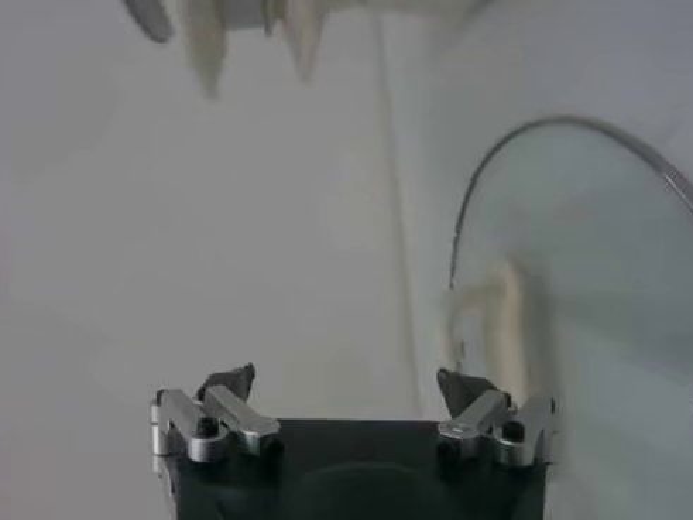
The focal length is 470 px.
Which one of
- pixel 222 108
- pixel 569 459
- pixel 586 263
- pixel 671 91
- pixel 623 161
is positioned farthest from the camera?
pixel 222 108

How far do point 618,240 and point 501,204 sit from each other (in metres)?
0.11

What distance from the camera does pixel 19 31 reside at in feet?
1.70

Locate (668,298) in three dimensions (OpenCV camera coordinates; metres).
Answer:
(0.136, 0.016, 0.199)

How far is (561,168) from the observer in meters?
0.26

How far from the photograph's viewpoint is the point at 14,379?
538mm

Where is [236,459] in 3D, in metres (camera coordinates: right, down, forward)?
(-0.034, 0.062, 0.142)

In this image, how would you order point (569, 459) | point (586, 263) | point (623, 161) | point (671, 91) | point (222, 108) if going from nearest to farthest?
point (671, 91), point (623, 161), point (586, 263), point (569, 459), point (222, 108)

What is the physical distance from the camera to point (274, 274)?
1.867ft

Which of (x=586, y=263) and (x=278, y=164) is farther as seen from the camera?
(x=278, y=164)

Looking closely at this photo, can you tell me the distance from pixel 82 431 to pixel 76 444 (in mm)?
17

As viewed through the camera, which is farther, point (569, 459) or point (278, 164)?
point (278, 164)

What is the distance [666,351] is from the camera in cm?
20.3

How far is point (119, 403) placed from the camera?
555 millimetres

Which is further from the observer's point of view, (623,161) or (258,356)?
(258,356)

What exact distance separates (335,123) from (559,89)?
34.9 cm

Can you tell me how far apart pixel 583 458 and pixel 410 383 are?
13.27 inches

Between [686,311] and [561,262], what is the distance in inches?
3.07

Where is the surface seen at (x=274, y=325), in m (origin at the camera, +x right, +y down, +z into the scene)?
(-0.090, 0.081, 0.573)

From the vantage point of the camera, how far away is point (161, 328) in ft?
1.82

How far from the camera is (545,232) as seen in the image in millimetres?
276

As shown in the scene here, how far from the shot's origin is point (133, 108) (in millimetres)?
535

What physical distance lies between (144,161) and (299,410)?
0.36 meters
